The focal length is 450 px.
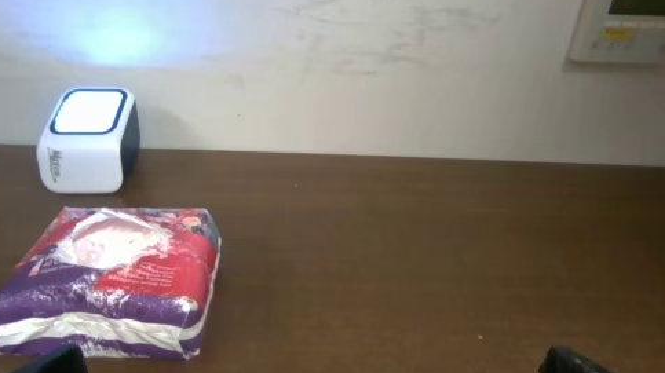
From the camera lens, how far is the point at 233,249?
415 mm

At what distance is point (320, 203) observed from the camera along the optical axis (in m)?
0.51

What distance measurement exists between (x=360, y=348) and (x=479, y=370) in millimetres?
83

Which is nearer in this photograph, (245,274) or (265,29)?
(245,274)

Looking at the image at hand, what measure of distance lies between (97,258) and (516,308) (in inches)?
12.79

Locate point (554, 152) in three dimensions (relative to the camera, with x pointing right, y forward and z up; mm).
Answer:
(315, 655, 48)

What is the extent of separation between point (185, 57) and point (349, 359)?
17.24 inches

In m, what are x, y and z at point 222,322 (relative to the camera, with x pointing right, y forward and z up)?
(-0.084, 0.330, -0.103)

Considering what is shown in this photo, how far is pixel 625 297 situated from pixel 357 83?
380 millimetres

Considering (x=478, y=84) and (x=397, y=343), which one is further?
(x=478, y=84)

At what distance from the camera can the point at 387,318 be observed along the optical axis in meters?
0.35

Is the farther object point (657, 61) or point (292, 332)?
point (657, 61)

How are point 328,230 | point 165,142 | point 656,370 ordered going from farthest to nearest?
1. point 165,142
2. point 328,230
3. point 656,370

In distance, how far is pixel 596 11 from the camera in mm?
571

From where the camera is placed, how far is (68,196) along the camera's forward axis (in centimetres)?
48.7

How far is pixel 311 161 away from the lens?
608 mm

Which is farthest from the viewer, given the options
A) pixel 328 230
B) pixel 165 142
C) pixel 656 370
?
pixel 165 142

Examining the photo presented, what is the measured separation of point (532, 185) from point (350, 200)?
24.7cm

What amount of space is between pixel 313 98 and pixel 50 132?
0.32 metres

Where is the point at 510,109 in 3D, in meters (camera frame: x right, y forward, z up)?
(0.240, 0.623, 0.104)

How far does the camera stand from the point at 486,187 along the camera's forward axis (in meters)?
0.57

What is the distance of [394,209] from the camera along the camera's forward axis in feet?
1.65

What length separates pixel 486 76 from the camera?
0.60 meters
